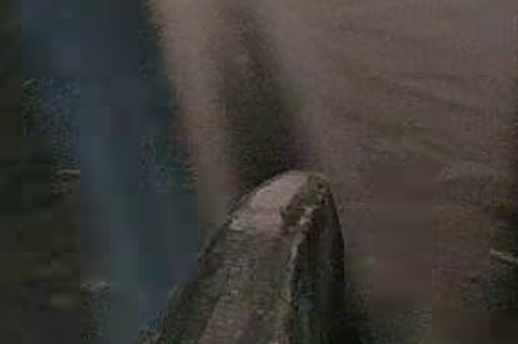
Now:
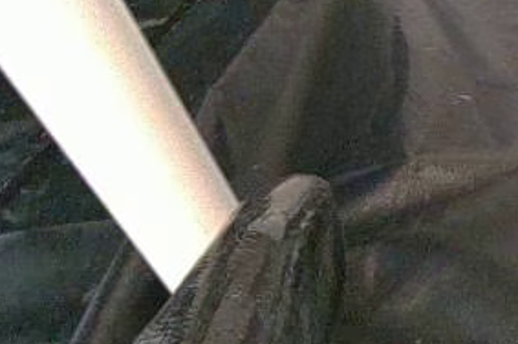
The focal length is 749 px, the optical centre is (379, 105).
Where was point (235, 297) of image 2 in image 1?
on the gripper
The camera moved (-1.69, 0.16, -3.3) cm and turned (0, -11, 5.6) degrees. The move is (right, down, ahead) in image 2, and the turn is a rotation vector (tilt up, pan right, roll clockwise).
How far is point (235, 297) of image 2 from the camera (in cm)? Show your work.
In image 1: it moves with the camera, so can't triangulate
Depth by eye ≈ 6.9 cm
